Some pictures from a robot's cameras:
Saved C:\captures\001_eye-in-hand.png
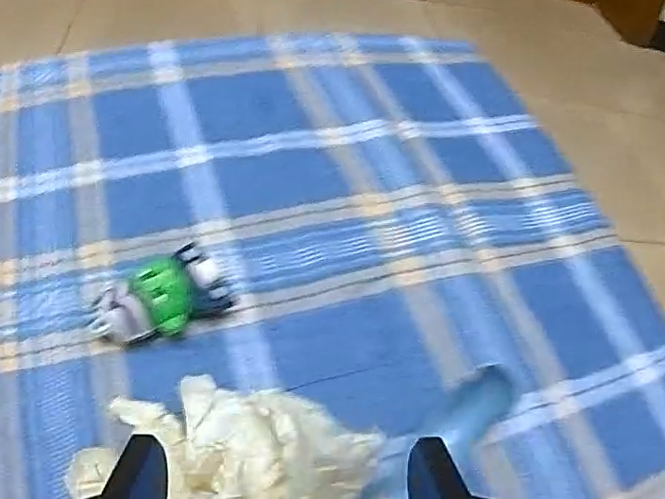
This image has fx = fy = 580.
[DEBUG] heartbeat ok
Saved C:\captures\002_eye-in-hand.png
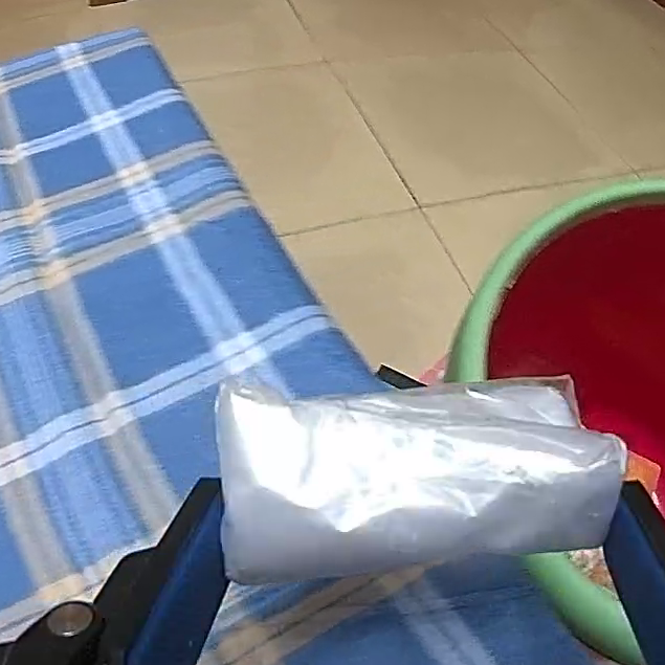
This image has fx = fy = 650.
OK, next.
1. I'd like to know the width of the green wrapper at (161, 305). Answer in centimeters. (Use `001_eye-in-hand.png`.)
2.7 cm
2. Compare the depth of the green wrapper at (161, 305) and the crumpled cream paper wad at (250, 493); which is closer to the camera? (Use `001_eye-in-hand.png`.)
the crumpled cream paper wad
